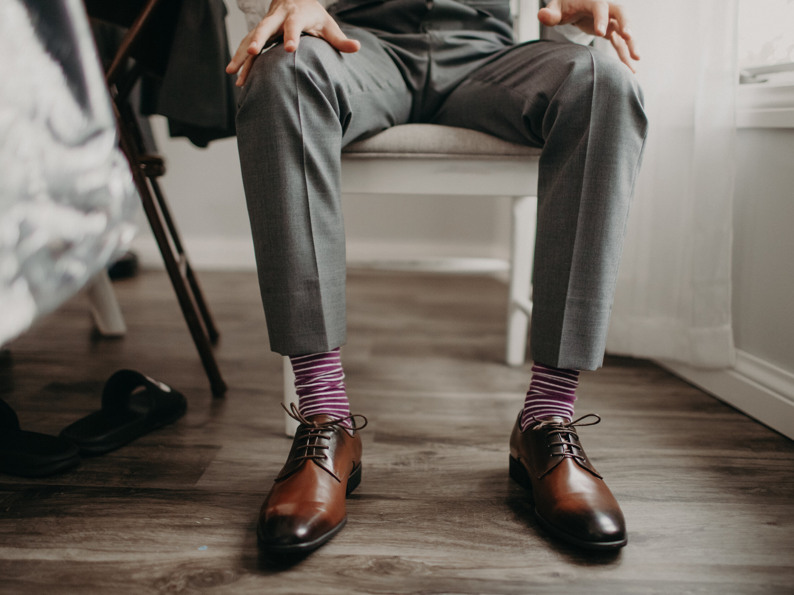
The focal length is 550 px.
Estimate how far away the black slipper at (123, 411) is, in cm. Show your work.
Edge pixels: (61, 437), (168, 386)
True size across the line of sight: about 17.3 cm
Size in pixels = sqrt((168 - 61)^2 + (437 - 386)^2) = 119 px
Depth = focal length * true size / size in pixels = 550 * 17.3 / 119 = 80.0 cm
